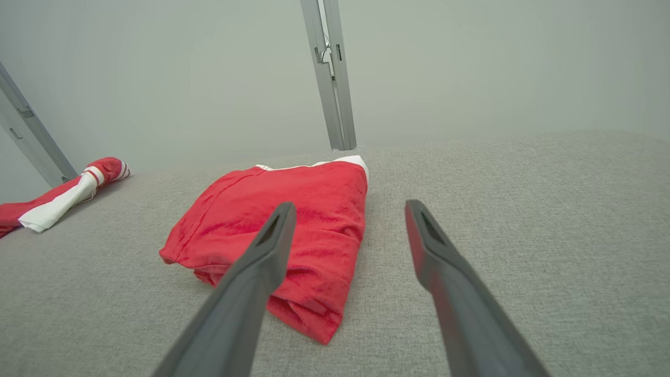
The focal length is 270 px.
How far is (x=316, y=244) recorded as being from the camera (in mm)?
212

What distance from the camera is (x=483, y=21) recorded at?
571mm

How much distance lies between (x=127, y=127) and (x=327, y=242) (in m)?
0.94

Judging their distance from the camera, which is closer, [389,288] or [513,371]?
[513,371]

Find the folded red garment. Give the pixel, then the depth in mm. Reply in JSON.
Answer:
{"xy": [235, 216], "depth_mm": 244}

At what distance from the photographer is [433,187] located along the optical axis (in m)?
0.32

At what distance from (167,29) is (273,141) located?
1.255 feet

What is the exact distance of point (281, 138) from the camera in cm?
79.8

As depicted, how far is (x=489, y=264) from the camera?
0.22 meters

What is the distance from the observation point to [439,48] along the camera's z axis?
613 mm

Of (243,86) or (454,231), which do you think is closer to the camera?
(454,231)

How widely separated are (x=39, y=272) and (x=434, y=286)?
45.1 centimetres

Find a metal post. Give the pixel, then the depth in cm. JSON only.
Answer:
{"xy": [327, 89], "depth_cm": 70.4}

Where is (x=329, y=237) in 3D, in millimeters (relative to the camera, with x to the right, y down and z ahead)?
(-4, 39, 220)

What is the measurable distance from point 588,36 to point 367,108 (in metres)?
0.50

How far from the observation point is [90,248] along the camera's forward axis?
332 millimetres

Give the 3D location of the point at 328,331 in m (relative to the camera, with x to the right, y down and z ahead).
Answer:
(-0.004, 0.100, 0.190)

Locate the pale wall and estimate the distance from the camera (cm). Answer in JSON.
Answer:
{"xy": [484, 55], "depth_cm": 60.6}

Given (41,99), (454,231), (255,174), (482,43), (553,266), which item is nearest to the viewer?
(553,266)

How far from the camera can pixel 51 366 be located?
0.21 m
